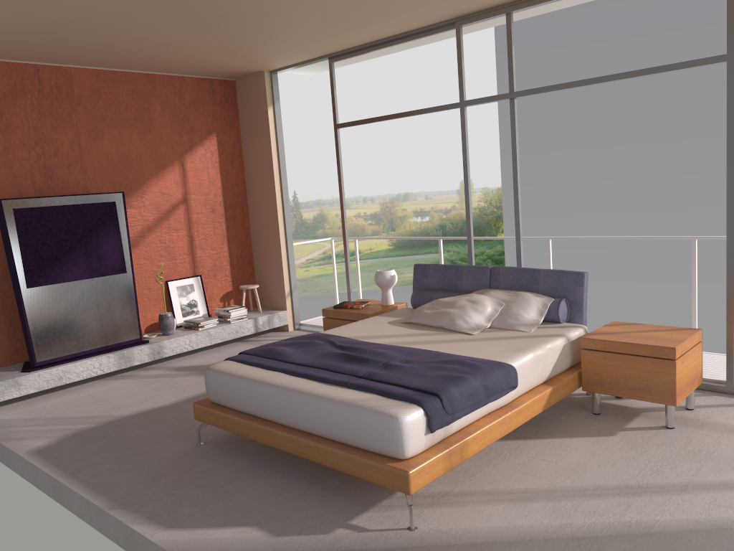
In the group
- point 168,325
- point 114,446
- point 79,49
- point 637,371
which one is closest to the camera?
point 637,371

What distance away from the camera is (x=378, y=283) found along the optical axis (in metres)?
6.08

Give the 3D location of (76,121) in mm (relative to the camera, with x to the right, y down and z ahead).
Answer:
(-2979, -1576, 6516)

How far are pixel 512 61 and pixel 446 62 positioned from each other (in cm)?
2019

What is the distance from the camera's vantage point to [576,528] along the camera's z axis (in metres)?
3.08

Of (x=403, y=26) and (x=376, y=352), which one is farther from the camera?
(x=403, y=26)

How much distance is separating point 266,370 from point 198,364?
2.77 meters

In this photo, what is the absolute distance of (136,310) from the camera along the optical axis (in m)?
6.58

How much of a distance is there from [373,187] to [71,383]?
63.2 feet

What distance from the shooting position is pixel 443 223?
2534 cm

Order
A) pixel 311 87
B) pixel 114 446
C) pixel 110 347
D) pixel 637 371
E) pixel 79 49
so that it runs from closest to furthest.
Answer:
pixel 637 371 → pixel 114 446 → pixel 79 49 → pixel 110 347 → pixel 311 87

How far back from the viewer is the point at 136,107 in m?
6.98

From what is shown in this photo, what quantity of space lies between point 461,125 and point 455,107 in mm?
200

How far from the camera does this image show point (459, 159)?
82.3 ft

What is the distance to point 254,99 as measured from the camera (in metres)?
7.72

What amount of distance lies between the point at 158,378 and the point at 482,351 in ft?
11.6

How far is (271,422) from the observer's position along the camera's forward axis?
3.95 meters

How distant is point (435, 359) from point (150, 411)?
8.66 ft

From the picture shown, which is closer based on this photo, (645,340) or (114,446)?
(645,340)

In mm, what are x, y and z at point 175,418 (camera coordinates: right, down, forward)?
(-1525, 1142, 5076)

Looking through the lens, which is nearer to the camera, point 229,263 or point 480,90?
point 229,263

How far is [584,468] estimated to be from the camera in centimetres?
369

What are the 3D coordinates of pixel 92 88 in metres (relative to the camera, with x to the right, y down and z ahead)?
(-2.86, -1.95, 6.63)
